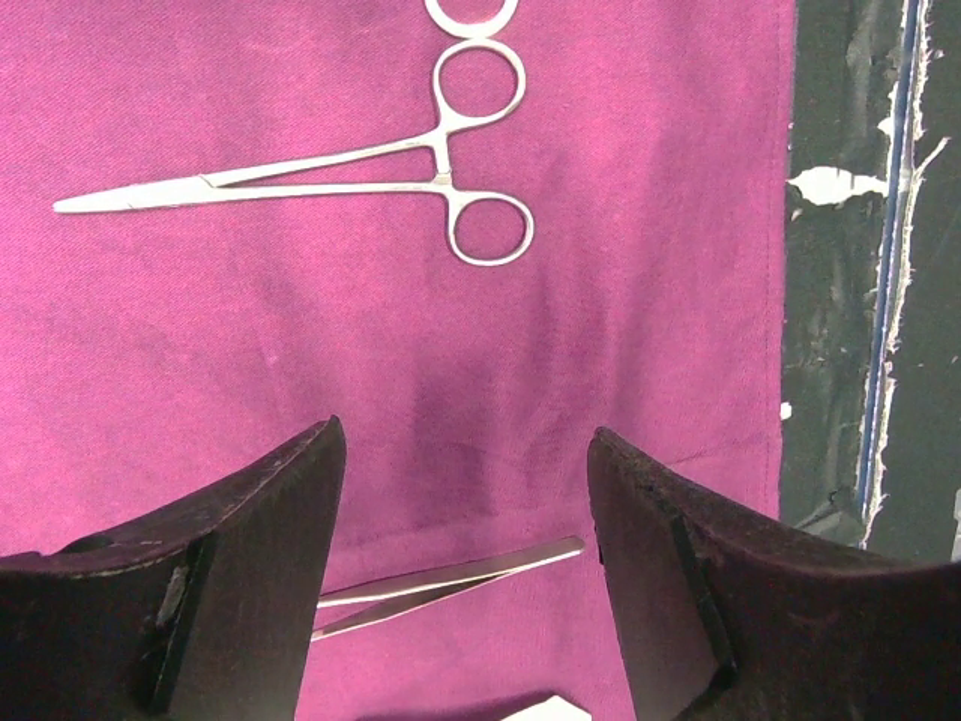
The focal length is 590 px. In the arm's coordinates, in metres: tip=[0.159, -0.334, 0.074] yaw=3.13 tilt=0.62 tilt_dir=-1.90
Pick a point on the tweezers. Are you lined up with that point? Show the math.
Tweezers: at (395, 597)
Spot straight below the gripper: (427, 371)
Offset right in the image ≈ -0.014 m
Offset up in the image ≈ -0.090 m
Image right, in the arm's axes = (cos(yaw), sin(yaw)) = (cos(3.13), sin(3.13)) = (-1.000, 0.012)
Image up, in the arm's axes = (-sin(yaw), cos(yaw)) = (-0.012, -1.000)
Move = offset right × image right + offset up × image up = -0.014 × (-1.000, 0.012) + (-0.090) × (-0.012, -1.000) = (0.015, 0.090) m
New position = tip + move = (0.159, -0.334) + (0.015, 0.090) = (0.174, -0.244) m
Length of the move = √(0.015² + 0.090²) = 0.091 m
Lined up (within 0.02 m)? 0.091 ≥ 0.02, so no
